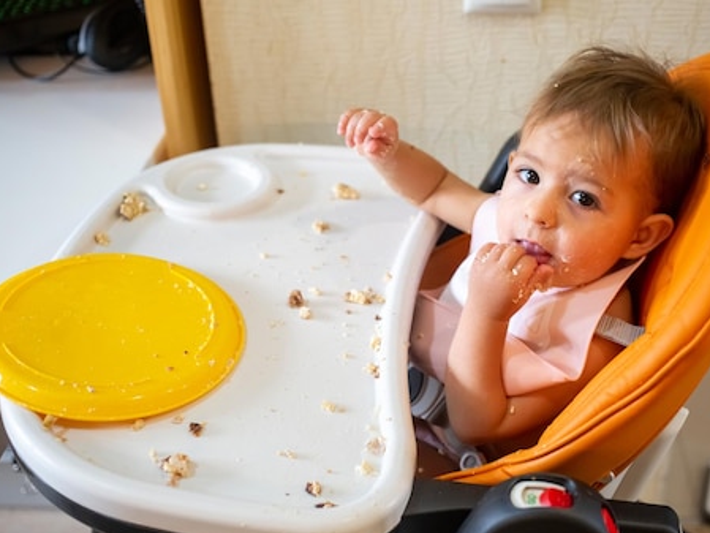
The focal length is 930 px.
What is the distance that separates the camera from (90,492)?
63 cm

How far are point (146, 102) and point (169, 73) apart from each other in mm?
156

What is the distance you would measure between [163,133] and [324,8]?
0.24 m

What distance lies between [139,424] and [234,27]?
1.77 feet

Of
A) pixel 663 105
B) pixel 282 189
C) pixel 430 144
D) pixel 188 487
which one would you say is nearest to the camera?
pixel 188 487

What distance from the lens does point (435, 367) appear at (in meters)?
0.83

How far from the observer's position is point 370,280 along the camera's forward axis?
827 millimetres

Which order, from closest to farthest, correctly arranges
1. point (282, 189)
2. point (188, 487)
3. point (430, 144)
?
point (188, 487) < point (282, 189) < point (430, 144)

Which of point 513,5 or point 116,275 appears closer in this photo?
point 116,275

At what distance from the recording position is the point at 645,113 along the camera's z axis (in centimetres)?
74

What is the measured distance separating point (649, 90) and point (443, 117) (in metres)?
0.36

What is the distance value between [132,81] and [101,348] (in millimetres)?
619

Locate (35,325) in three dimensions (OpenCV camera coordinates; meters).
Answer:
(-0.25, 0.05, 0.74)

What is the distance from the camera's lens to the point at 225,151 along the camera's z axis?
0.99 m

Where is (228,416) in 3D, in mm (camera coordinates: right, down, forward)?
(-93, 110, 689)

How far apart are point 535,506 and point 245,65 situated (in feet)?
2.24

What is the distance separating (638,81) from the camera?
0.76 m

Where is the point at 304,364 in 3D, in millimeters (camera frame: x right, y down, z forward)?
(-40, 77, 736)

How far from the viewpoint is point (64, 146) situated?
43.3 inches

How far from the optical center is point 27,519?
139 centimetres

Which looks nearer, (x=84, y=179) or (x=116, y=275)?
(x=116, y=275)

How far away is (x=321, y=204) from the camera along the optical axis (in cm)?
92

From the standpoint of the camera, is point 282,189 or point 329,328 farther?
point 282,189
